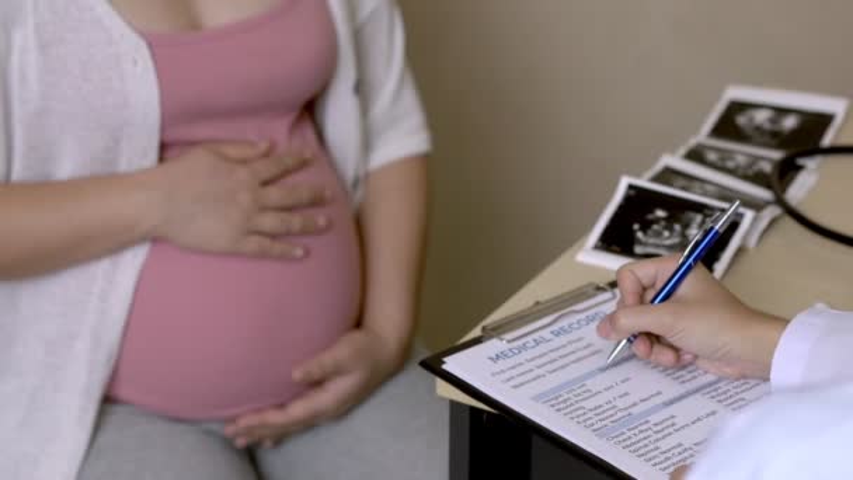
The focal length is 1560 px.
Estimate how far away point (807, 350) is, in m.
0.89
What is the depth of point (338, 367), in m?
1.19
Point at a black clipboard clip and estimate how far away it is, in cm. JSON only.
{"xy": [546, 310], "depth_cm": 104.3}
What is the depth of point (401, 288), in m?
1.28
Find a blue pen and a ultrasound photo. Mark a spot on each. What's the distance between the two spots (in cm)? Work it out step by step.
Blue pen: pixel (686, 264), depth ≈ 99.0 cm
Ultrasound photo: pixel (658, 226), depth ≈ 116.0 cm
Difference in the image plane ≈ 2.7 cm
Depth difference = 116.0 - 99.0 = 17.0 cm
Distance = sqrt(difference in the image plane^2 + depth difference^2) = sqrt(2.7^2 + 17.0^2) = 17.2 cm
